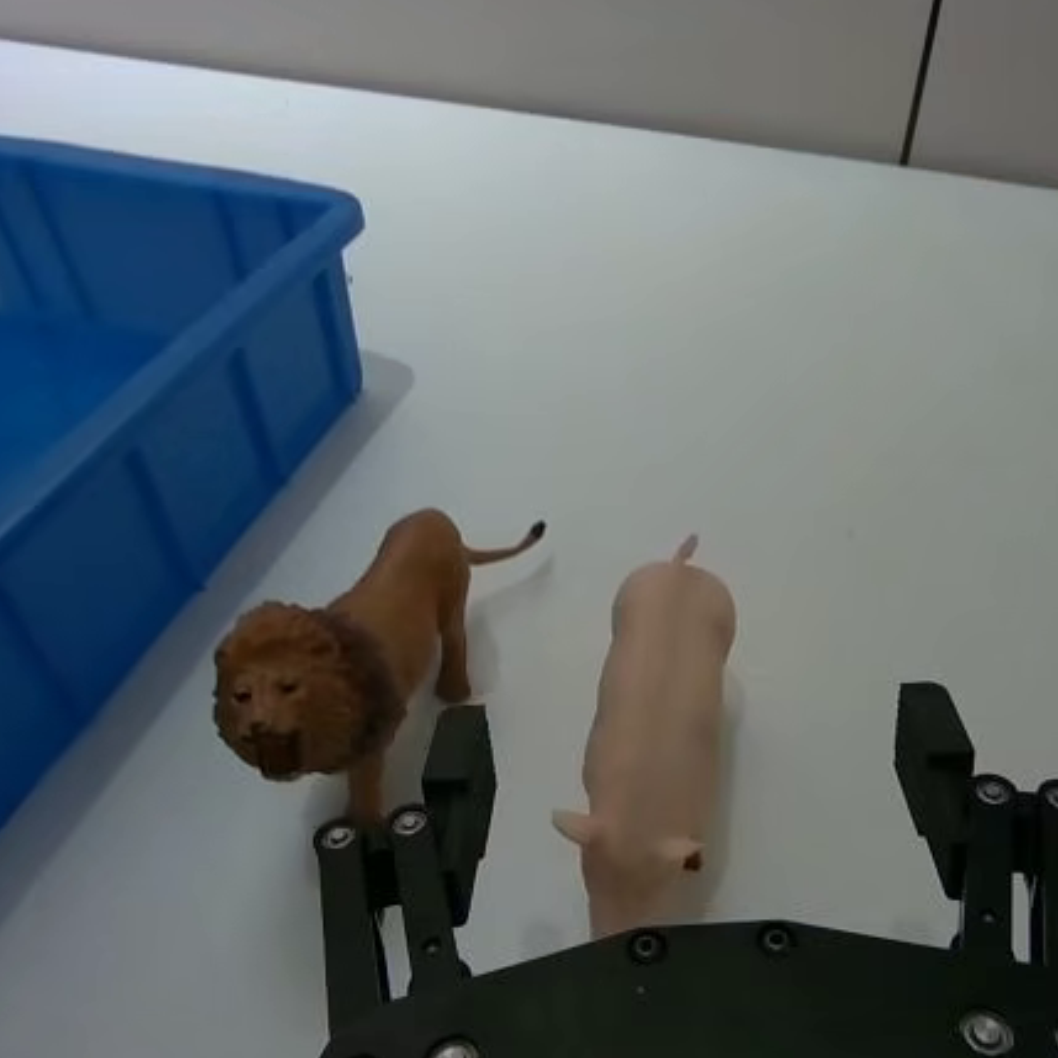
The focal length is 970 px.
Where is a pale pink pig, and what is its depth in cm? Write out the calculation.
Position in the image: (659, 706)
Edges: (591, 728), (723, 747)
Size in the image = sqrt((723 - 591)**2 + (747 - 728)**2) = 133 px
True size ~ 3.0 cm
Depth = focal length * true size / size in the image = 970 * 3.0 / 133 = 21.9 cm
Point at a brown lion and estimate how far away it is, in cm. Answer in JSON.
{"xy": [366, 647], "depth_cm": 19.6}
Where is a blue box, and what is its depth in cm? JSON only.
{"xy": [127, 188], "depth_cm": 32.6}
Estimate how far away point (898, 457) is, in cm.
34.2
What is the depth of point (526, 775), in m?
0.243
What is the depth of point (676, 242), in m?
0.448
